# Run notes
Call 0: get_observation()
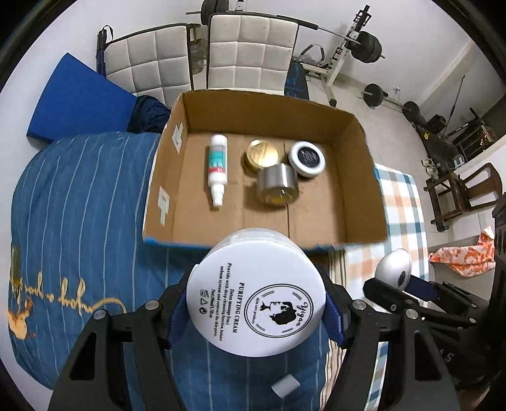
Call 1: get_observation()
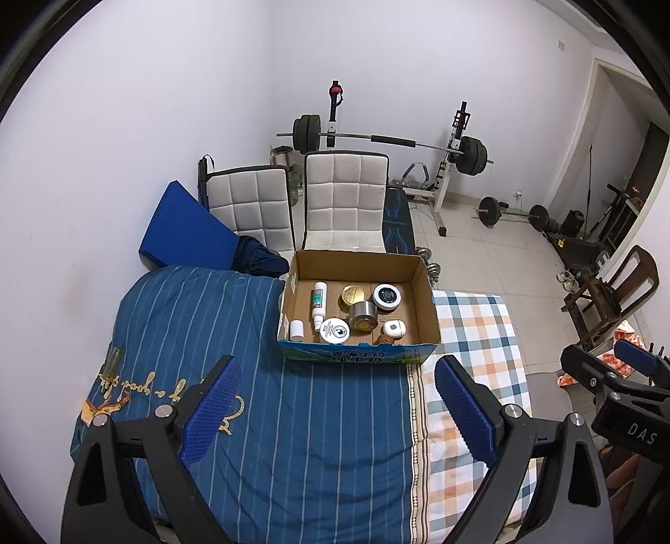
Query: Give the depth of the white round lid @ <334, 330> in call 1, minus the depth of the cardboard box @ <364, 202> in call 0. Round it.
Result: 11 inches.
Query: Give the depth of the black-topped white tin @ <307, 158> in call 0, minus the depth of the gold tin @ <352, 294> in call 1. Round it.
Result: -13 inches.
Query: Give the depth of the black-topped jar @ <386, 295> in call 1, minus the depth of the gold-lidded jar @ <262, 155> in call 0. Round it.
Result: 13 inches.
